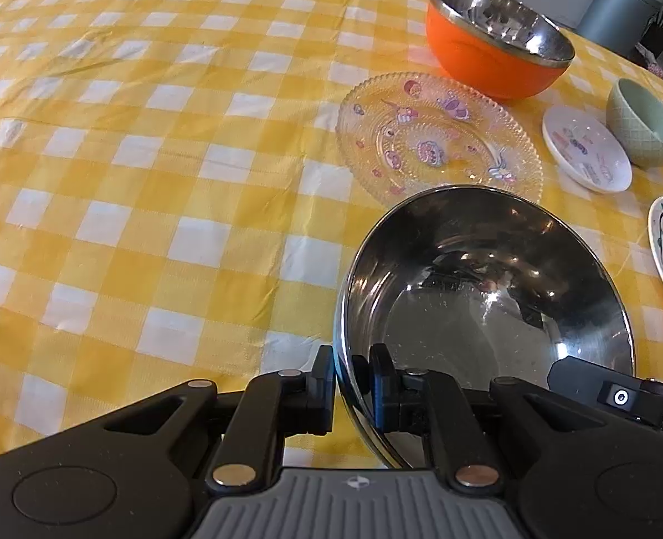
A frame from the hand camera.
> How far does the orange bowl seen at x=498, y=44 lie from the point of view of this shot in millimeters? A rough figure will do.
Around 224 millimeters
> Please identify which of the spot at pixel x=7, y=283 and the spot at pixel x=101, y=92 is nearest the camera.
The spot at pixel x=7, y=283
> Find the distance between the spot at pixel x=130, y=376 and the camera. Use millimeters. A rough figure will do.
Around 172 millimeters
